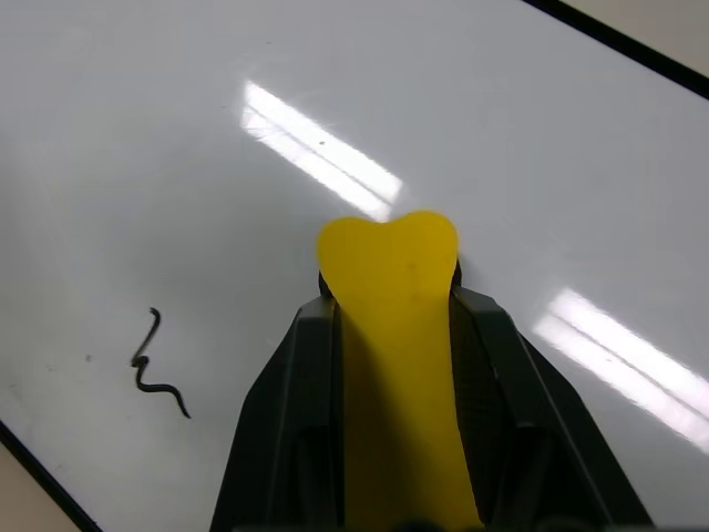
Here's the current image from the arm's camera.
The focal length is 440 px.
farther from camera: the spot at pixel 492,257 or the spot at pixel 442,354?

The spot at pixel 492,257

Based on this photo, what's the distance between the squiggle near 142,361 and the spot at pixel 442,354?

8.3 cm

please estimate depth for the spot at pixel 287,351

7.3 cm

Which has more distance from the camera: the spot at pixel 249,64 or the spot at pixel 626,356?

The spot at pixel 249,64

